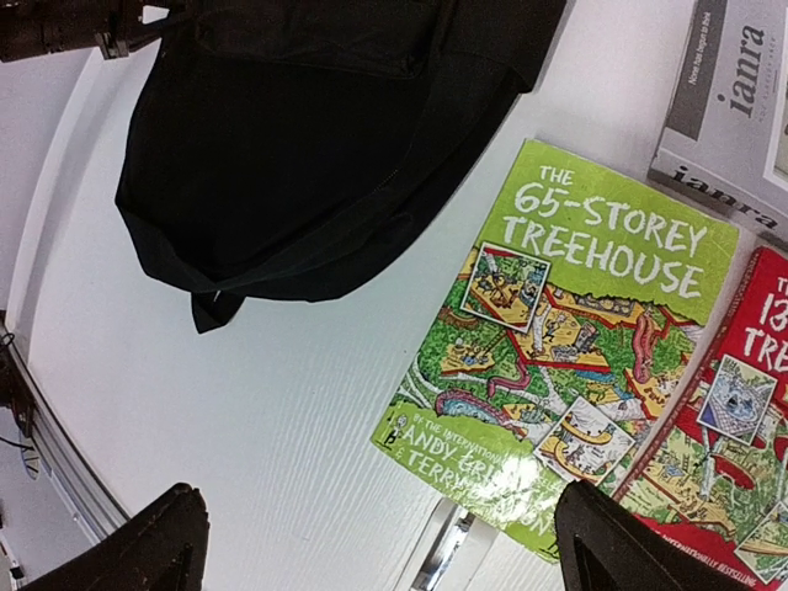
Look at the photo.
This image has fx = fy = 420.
- Is the separation between the green book at 560,333 and the tool tip below 0.2 metres?
- Yes
